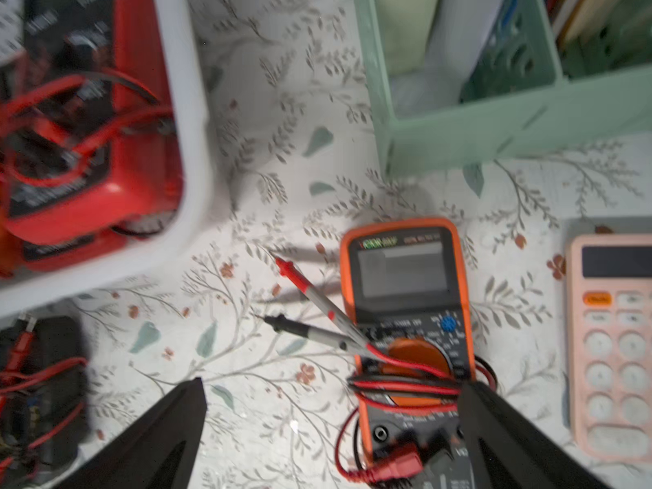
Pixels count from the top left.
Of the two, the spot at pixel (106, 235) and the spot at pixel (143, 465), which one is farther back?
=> Between the spot at pixel (106, 235) and the spot at pixel (143, 465), the one lying at greater depth is the spot at pixel (106, 235).
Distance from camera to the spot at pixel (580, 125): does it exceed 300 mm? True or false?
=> false
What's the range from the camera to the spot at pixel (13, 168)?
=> The distance from the camera to the spot at pixel (13, 168) is 159 mm.
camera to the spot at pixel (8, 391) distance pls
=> In this image, the depth of the spot at pixel (8, 391) is roughly 235 mm.
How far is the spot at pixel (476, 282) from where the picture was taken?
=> The z-distance from the camera to the spot at pixel (476, 282) is 219 mm.
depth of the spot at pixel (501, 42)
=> The spot at pixel (501, 42) sits 171 mm from the camera.
